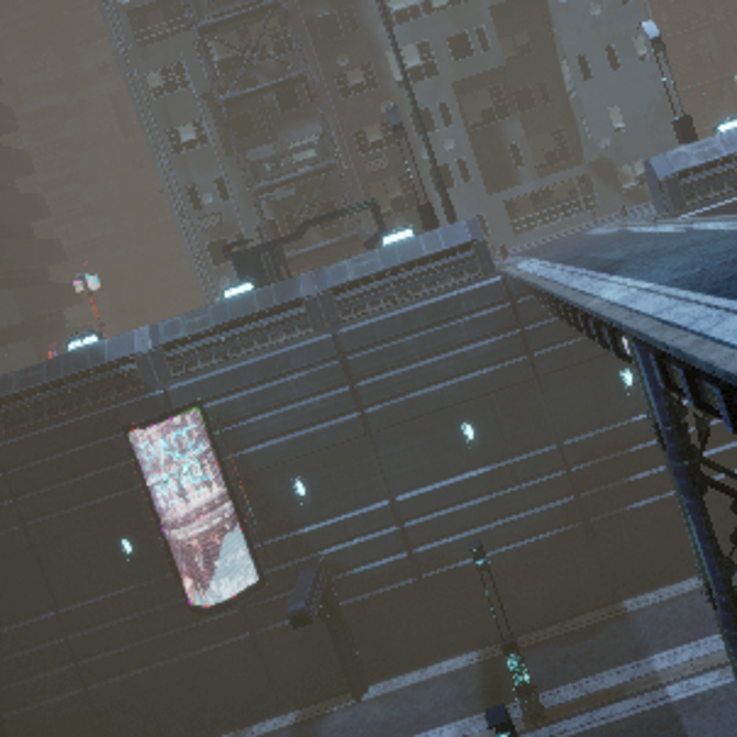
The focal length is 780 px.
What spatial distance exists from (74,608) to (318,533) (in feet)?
28.3

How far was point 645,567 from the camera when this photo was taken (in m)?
26.9

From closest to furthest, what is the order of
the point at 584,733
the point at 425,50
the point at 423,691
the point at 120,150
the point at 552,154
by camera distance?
the point at 584,733
the point at 423,691
the point at 425,50
the point at 552,154
the point at 120,150

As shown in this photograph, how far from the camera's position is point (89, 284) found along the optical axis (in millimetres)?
40738

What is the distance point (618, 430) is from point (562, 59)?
22016mm

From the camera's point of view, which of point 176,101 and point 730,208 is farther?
point 176,101

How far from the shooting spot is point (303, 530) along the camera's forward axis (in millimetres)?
27554

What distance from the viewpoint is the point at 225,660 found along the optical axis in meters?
28.5

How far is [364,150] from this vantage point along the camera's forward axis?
39.1 metres

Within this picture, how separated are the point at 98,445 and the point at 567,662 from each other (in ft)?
55.0

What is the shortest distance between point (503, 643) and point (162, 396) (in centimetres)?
1343

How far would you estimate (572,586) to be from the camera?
27279 millimetres

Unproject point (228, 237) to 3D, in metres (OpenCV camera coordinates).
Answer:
(-7.00, -6.87, 40.39)

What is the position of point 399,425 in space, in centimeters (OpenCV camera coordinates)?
(116, 181, 2684)

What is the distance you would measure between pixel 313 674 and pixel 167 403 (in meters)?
10.6

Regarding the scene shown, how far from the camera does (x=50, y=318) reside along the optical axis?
51876 millimetres

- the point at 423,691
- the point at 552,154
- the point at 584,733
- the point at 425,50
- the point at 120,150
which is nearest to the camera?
the point at 584,733

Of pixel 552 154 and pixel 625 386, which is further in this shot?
pixel 552 154

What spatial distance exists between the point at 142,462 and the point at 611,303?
20.1 metres

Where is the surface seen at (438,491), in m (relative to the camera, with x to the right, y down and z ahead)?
(2.48, 4.02, 26.89)

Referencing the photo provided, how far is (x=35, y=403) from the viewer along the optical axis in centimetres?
2823

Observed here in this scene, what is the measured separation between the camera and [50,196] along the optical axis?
70.1 m

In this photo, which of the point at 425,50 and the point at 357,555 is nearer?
the point at 357,555
